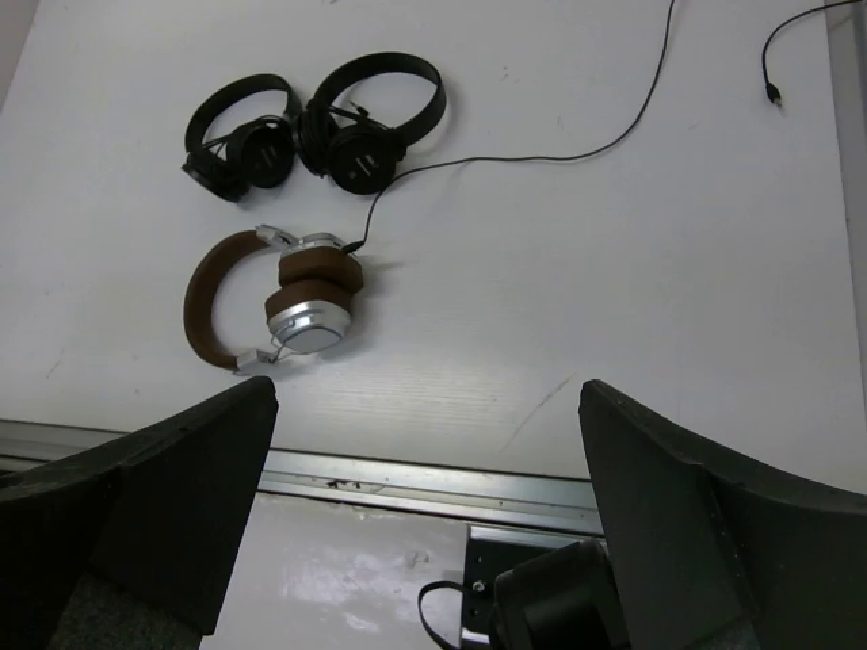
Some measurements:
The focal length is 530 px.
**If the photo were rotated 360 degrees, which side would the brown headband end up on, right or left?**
Left

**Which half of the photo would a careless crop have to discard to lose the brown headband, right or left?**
Left

